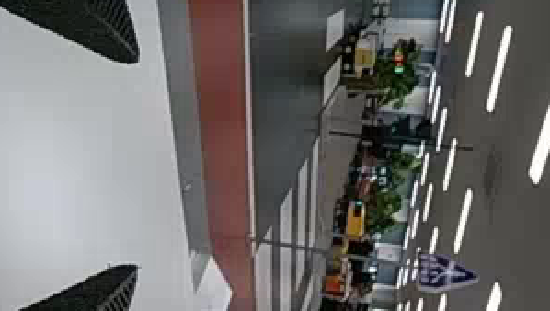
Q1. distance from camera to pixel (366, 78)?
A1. 893.6 cm

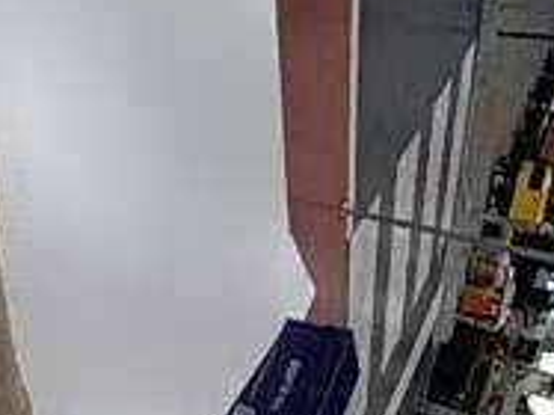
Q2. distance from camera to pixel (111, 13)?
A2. 40.5 cm

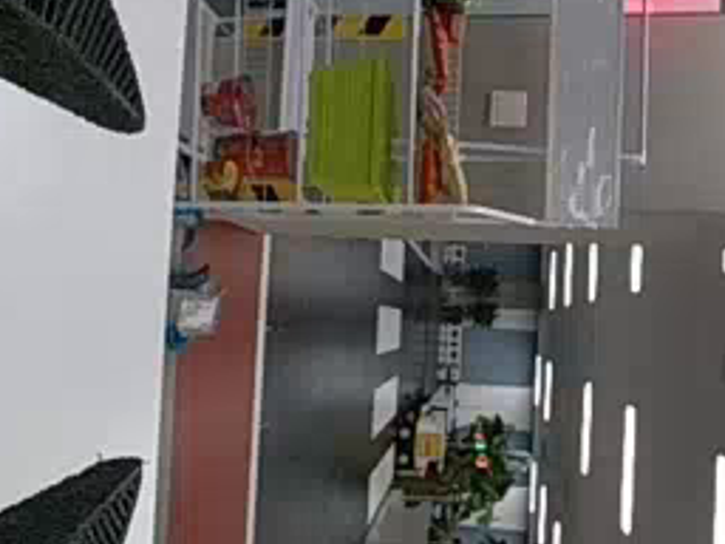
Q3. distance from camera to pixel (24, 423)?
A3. 41.2 cm

